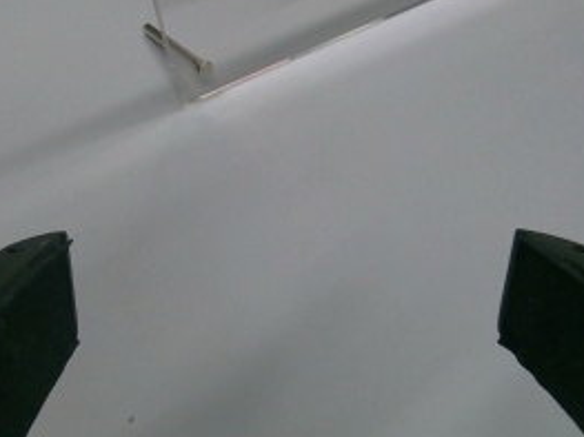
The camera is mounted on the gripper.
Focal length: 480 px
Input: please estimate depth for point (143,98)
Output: 23.2 cm.
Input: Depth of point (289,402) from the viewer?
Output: 14.9 cm.
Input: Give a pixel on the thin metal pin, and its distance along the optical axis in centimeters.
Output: (183,52), 24.9 cm
